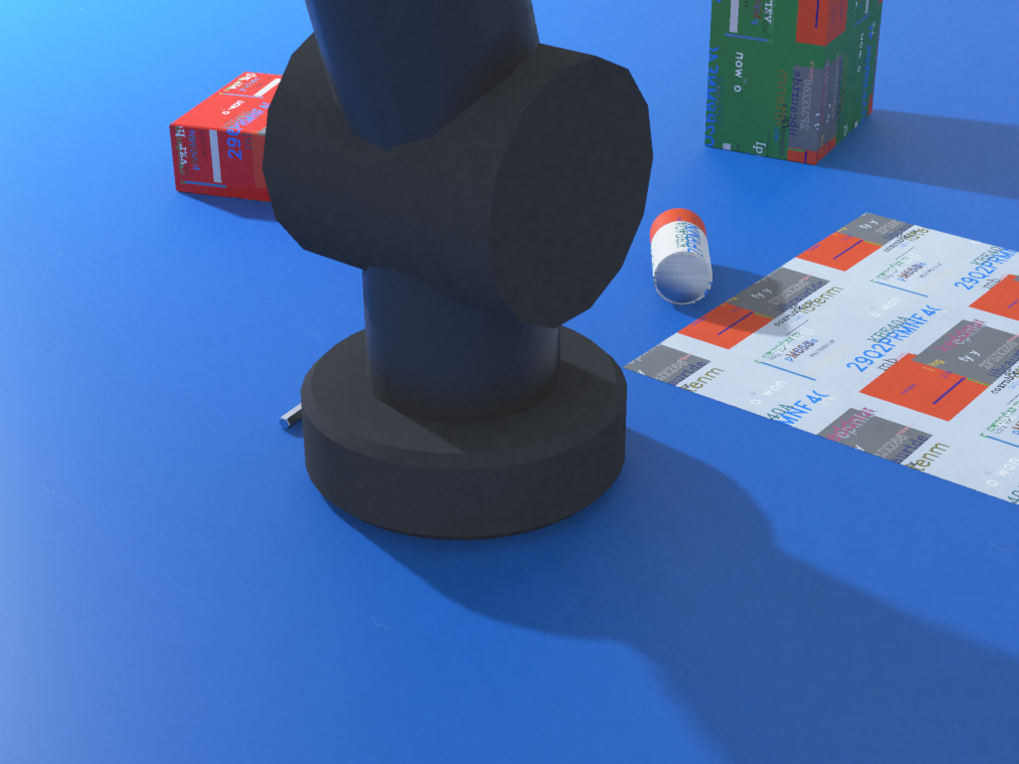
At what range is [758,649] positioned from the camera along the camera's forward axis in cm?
54.3

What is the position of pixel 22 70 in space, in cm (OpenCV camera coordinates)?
(-30.1, -19.3, 106.6)

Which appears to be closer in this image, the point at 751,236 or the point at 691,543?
the point at 691,543

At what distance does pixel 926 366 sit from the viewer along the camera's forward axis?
2.330 ft

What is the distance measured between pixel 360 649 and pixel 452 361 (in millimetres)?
106

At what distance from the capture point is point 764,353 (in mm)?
721

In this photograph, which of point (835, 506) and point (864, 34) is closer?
point (835, 506)

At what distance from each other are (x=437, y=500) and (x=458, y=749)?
0.11 metres

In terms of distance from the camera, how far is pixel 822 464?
64.2cm

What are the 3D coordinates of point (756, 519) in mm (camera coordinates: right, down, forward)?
(87, 49, 609)

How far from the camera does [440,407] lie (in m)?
0.60

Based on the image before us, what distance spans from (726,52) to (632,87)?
0.35m

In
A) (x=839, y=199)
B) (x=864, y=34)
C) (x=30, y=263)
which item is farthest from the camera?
(x=864, y=34)

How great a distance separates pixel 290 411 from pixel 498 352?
11.6cm

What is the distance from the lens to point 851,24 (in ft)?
3.00

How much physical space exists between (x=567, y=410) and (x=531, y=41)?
5.23 inches

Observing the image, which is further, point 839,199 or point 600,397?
point 839,199

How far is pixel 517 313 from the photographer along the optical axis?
559 millimetres

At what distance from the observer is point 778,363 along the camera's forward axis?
71.3 cm

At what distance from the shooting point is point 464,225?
538 millimetres

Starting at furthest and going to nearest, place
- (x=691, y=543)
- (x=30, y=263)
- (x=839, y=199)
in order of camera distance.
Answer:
(x=839, y=199) > (x=30, y=263) > (x=691, y=543)

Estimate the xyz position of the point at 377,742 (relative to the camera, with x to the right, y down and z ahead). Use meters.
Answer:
(-0.039, 0.106, 0.504)
